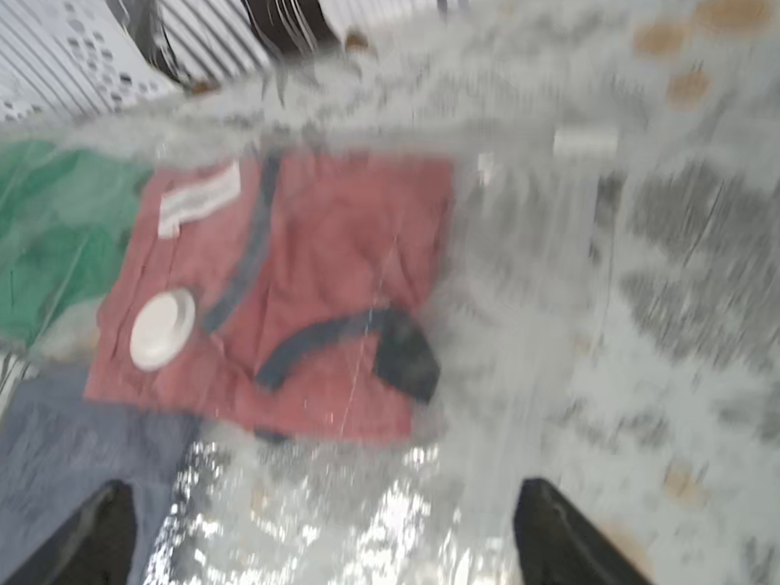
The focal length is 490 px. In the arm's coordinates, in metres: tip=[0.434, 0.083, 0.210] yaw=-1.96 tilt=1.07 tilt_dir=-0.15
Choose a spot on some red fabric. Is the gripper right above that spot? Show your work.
Red fabric: pixel (358, 226)
Spot straight below the gripper: (480, 535)
Offset right in the image: about -0.047 m
Offset up in the image: about 0.161 m
Image right, in the arm's axes = (cos(yaw), sin(yaw)) = (cos(-1.96), sin(-1.96)) = (-0.379, -0.925)
Image up, in the arm's axes = (-sin(yaw), cos(yaw)) = (0.925, -0.379)
Move = offset right * image right + offset up * image up = -0.047 * (-0.379, -0.925) + 0.161 * (0.925, -0.379) = (0.167, -0.018) m
Target = tip + move = (0.434, 0.083) + (0.167, -0.018) = (0.601, 0.065) m
Distance to move = sqrt(0.167^2 + (-0.018)^2) = 0.168 m
Lined up (within 0.02 m)? 0.168 >= 0.02, so no
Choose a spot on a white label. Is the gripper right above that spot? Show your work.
White label: pixel (198, 199)
Spot straight below the gripper: (480, 535)
Offset right in the image: about -0.181 m
Offset up in the image: about 0.217 m
Image right, in the arm's axes = (cos(yaw), sin(yaw)) = (cos(-1.96), sin(-1.96)) = (-0.379, -0.925)
Image up, in the arm's axes = (-sin(yaw), cos(yaw)) = (0.925, -0.379)
Move = offset right * image right + offset up * image up = -0.181 * (-0.379, -0.925) + 0.217 * (0.925, -0.379) = (0.269, 0.085) m
Target = tip + move = (0.434, 0.083) + (0.269, 0.085) = (0.703, 0.168) m
Distance to move = sqrt(0.269^2 + 0.085^2) = 0.282 m
Lined up (within 0.02 m)? 0.282 >= 0.02, so no
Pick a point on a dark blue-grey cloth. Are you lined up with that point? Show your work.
Dark blue-grey cloth: pixel (72, 443)
Spot straight below the gripper: (480, 535)
Offset right in the image: about -0.302 m
Offset up in the image: about 0.059 m
Image right, in the arm's axes = (cos(yaw), sin(yaw)) = (cos(-1.96), sin(-1.96)) = (-0.379, -0.925)
Image up, in the arm's axes = (-sin(yaw), cos(yaw)) = (0.925, -0.379)
Move = offset right * image right + offset up * image up = -0.302 * (-0.379, -0.925) + 0.059 * (0.925, -0.379) = (0.169, 0.257) m
Target = tip + move = (0.434, 0.083) + (0.169, 0.257) = (0.603, 0.340) m
Distance to move = sqrt(0.169^2 + 0.257^2) = 0.308 m
Lined up (within 0.02 m)? 0.308 >= 0.02, so no
